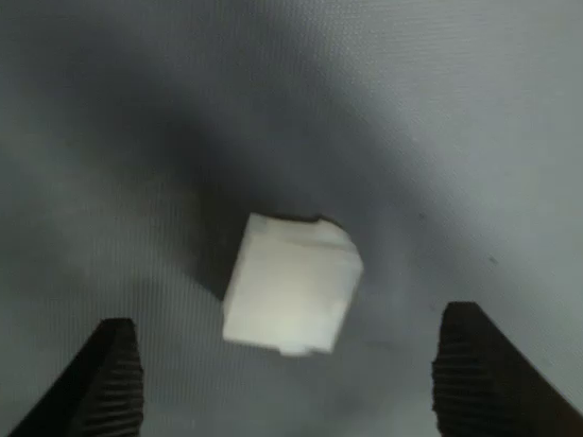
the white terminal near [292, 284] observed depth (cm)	12.5
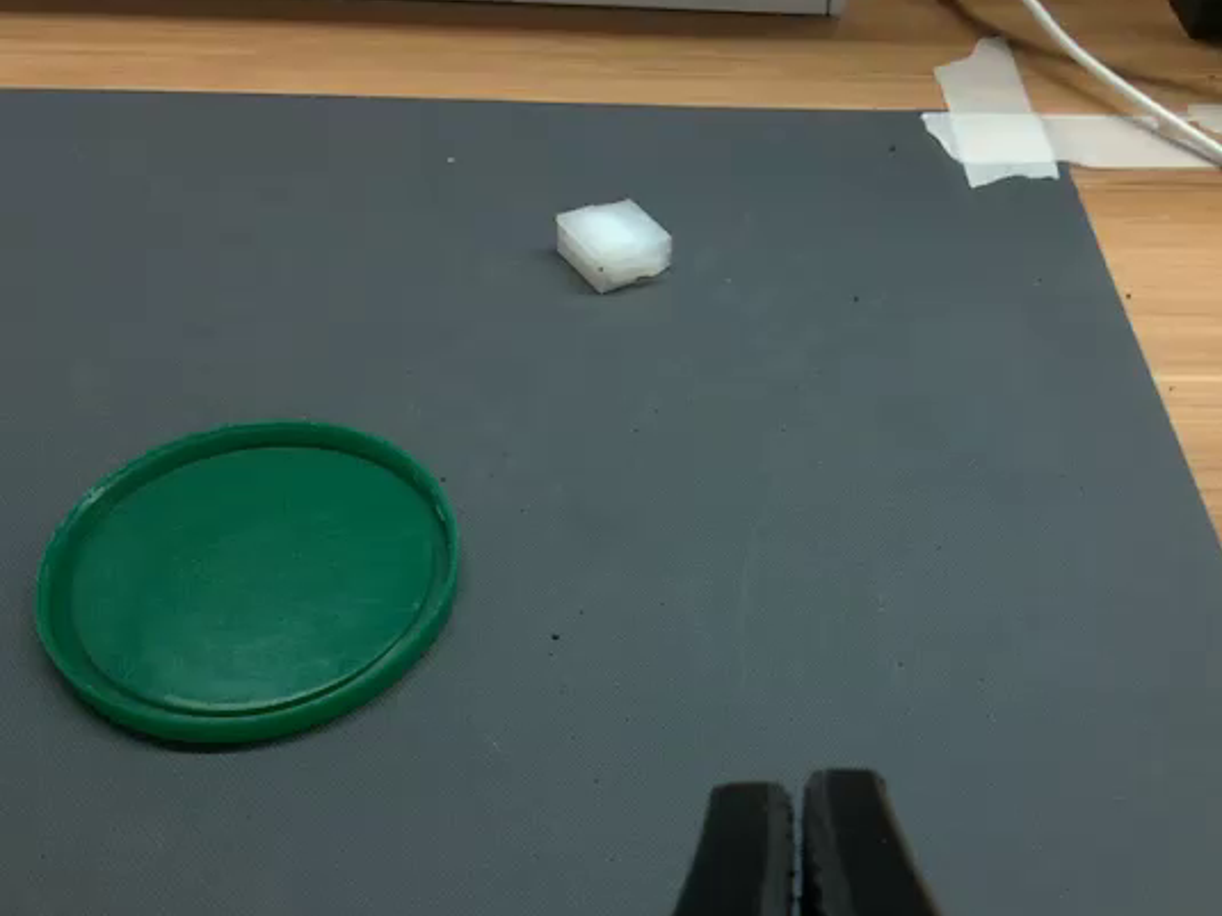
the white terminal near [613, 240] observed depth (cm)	37.3
